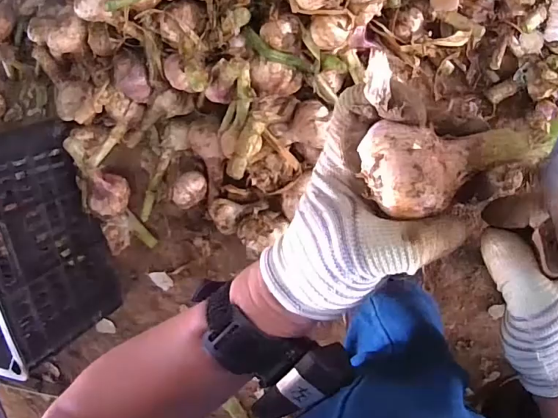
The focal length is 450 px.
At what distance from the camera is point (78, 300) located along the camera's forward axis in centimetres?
56.3

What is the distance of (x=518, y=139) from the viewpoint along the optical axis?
0.20 meters

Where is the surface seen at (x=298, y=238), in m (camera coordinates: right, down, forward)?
(0.010, 0.016, 0.238)

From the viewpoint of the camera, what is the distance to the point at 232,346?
0.848ft

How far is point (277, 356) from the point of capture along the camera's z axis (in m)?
0.27

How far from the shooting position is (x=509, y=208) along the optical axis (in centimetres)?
21.5

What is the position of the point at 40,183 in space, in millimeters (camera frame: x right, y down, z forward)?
(-302, -24, 515)

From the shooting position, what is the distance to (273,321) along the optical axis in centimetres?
26.0

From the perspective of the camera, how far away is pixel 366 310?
0.41 m

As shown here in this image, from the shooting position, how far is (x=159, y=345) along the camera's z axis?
0.28 metres

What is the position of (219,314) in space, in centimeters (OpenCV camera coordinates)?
(-3.5, 6.4, 26.6)

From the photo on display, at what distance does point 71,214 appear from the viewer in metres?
0.57
